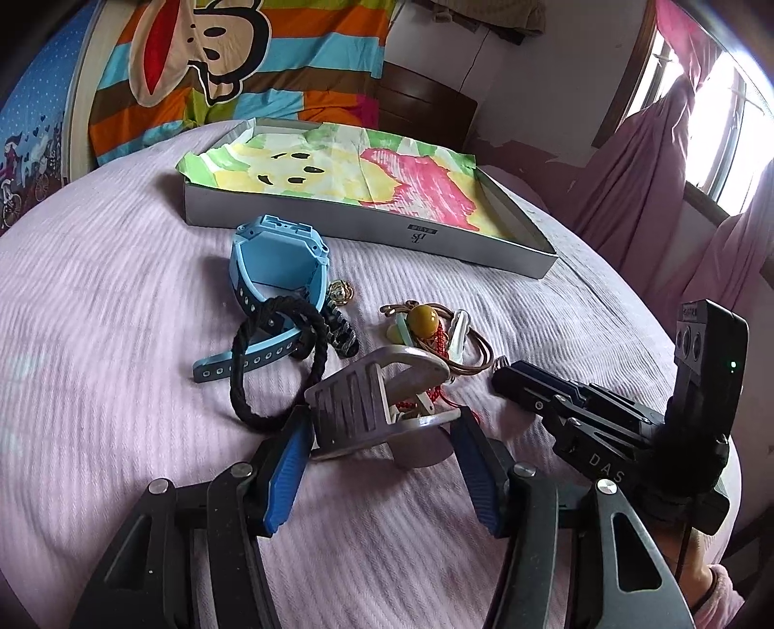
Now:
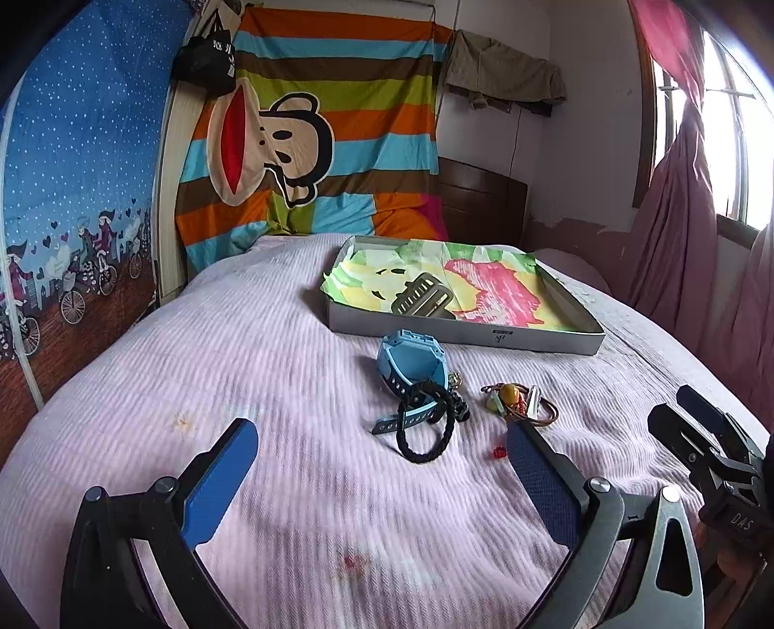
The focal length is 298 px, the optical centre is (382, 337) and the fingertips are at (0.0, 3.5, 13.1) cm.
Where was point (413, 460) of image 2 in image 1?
[255, 427]
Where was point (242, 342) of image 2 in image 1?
[53, 255]
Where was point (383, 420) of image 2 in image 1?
[207, 362]
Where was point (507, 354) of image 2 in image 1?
[427, 262]
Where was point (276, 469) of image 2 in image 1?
[28, 460]
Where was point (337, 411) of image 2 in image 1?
[143, 349]
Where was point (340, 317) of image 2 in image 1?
[198, 204]
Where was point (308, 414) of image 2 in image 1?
[98, 358]
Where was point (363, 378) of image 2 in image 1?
[203, 290]
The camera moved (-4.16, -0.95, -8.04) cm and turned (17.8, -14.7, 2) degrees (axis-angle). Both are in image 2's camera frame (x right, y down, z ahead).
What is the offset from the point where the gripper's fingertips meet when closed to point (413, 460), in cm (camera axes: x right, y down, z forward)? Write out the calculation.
In image 1: (255, 427)
Lens distortion: too large to triangulate
Estimated depth ≈ 17.6 cm
Right of the camera ≈ 1.9 cm
Down from the camera ≈ 7.7 cm
From the fingertips = (right, down, depth) − fingertips = (1.9, 7.7, 17.6) − (0.0, 3.5, 13.1) = (1.9, 4.2, 4.5) cm
Between the fingers? no
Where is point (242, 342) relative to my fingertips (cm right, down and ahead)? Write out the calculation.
In image 1: (53, 255)
Lens distortion: too large to triangulate
Estimated depth ≈ 20.5 cm
Right of the camera ≈ -10.4 cm
Down from the camera ≈ 0.4 cm
From the fingertips = (right, down, depth) − fingertips = (-10.4, 0.4, 20.5) − (0.0, 3.5, 13.1) = (-10.4, -3.1, 7.4) cm
Between the fingers? no
